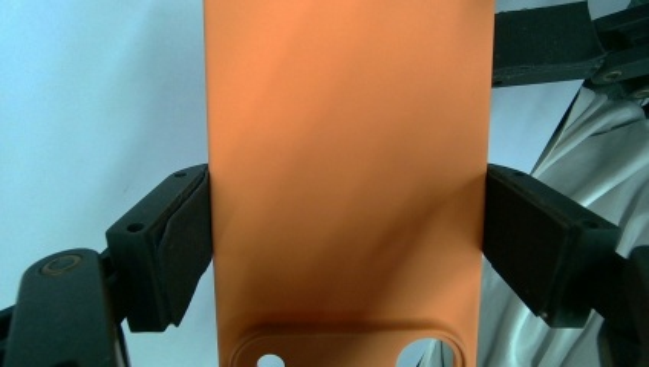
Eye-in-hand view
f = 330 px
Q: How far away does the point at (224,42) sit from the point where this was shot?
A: 0.078 metres.
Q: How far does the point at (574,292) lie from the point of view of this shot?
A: 0.063 metres.
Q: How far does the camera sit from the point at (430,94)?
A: 0.080 metres.
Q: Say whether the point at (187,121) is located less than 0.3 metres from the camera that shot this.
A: Yes.
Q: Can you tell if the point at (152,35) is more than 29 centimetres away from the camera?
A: No.
